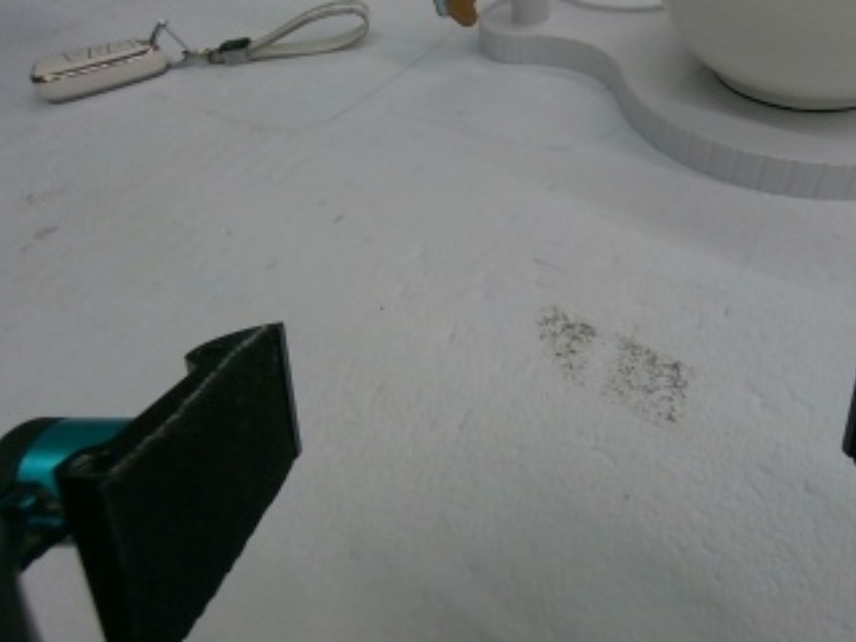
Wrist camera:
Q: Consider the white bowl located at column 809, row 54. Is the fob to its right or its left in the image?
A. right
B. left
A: B
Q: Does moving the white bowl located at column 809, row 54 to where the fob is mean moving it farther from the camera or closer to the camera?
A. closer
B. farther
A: B
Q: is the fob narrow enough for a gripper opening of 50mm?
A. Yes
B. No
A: A
